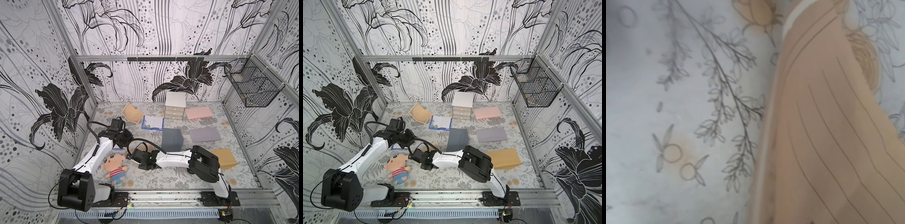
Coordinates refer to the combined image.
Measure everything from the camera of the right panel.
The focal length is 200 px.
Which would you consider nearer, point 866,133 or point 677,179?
point 677,179

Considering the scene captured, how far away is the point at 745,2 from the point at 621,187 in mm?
83

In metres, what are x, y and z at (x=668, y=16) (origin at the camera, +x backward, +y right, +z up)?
(-0.086, -0.032, 0.033)

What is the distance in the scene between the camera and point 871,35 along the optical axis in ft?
0.36

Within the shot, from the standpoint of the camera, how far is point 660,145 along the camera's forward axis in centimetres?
8.3

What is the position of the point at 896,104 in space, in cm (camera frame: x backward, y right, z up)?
(-11.2, 8.4, 0.4)

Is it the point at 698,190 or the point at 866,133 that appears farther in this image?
the point at 866,133

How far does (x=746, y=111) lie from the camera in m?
0.09

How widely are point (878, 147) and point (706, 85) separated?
3.78 inches

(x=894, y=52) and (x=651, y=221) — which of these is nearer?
(x=651, y=221)

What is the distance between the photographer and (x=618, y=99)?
81 mm

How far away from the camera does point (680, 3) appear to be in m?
0.09

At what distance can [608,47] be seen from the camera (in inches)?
3.21

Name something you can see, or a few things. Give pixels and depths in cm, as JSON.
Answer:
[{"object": "tan lined letter paper", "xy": [842, 159], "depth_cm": 10.1}]

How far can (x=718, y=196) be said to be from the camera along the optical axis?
0.285 ft

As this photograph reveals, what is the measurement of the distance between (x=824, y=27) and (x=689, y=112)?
74 millimetres

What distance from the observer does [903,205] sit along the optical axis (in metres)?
0.11
